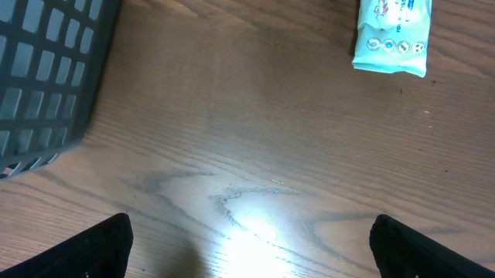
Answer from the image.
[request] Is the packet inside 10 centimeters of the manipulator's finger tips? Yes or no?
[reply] no
